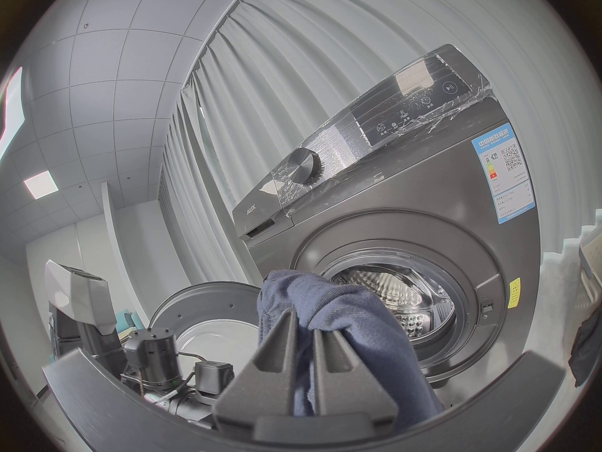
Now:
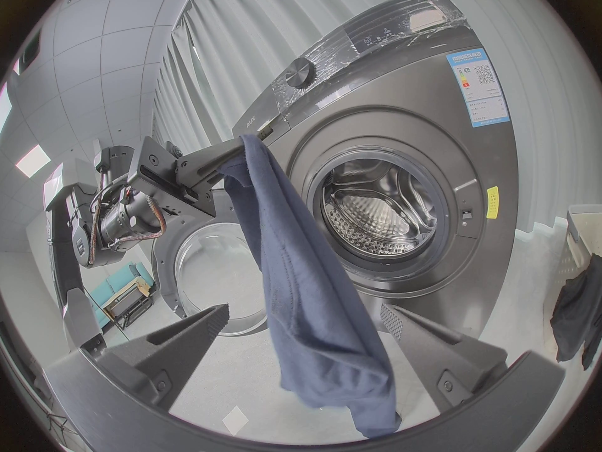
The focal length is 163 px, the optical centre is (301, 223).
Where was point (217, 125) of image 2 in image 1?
[220, 189]
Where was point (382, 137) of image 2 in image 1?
[397, 239]
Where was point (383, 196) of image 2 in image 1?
[392, 271]
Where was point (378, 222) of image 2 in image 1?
[389, 297]
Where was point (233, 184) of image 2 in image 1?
moved
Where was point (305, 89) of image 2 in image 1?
[310, 185]
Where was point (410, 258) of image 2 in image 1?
[427, 344]
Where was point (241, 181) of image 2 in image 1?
moved
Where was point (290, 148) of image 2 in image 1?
[294, 245]
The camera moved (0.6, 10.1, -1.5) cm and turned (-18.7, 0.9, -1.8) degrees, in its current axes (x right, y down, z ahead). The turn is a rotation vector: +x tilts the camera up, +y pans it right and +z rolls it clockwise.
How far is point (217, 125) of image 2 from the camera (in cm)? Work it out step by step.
In image 1: (220, 189)
Lens distortion: too large to triangulate
Depth by eye ≈ 116.2 cm
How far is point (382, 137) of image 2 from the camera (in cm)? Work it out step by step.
In image 1: (397, 239)
Lens distortion: too large to triangulate
Depth by eye ≈ 24.2 cm
